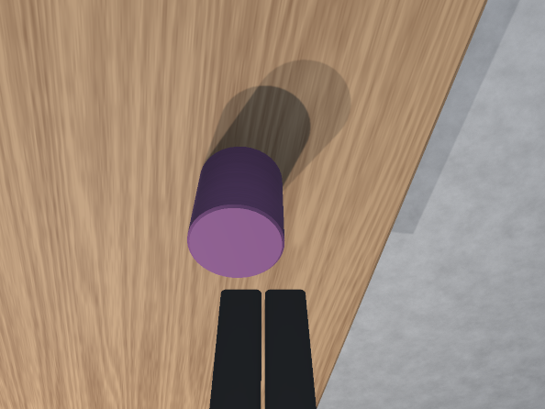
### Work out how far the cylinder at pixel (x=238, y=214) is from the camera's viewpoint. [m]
~0.180 m.

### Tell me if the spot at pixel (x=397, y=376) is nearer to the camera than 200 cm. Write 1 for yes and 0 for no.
1

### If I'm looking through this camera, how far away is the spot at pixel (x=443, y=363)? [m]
~1.536 m.

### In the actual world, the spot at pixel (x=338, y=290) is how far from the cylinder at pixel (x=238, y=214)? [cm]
~11.1 cm.

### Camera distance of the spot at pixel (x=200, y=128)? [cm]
~20.8 cm.

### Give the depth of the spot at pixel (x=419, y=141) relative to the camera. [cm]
~21.3 cm.

